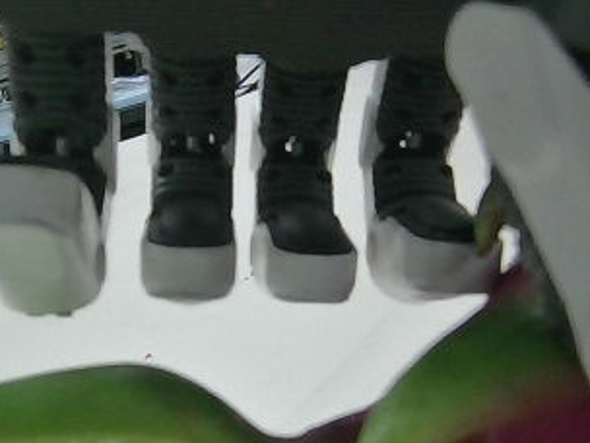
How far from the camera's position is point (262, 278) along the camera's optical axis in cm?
18.1

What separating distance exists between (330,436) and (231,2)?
82 millimetres

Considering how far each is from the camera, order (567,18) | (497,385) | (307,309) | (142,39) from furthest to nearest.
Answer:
1. (307,309)
2. (497,385)
3. (142,39)
4. (567,18)

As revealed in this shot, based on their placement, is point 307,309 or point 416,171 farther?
point 307,309

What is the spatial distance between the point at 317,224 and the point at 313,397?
136 millimetres

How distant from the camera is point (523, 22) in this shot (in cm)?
7.7

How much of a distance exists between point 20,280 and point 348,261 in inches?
2.68

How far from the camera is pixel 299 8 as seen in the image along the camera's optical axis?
0.09 m

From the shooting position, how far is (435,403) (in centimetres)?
12.5

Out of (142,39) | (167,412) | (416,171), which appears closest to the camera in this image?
(142,39)

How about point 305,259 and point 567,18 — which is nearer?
point 567,18

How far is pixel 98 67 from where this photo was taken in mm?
133

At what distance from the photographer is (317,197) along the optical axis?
0.594 ft

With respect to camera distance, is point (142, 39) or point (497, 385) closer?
point (142, 39)

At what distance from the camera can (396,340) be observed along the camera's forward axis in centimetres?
33.4

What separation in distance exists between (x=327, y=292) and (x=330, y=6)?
9.3 cm

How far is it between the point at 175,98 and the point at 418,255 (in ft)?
0.17

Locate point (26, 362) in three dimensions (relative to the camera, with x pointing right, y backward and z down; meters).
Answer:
(-0.111, -0.360, 0.058)

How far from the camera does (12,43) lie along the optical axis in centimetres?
12.7

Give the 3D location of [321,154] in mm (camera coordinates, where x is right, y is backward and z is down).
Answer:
(5, -180, -13)

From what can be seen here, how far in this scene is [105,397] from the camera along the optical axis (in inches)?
5.82

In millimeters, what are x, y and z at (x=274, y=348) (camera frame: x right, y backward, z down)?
(-8, -341, 48)

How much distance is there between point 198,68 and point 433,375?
7.1 centimetres
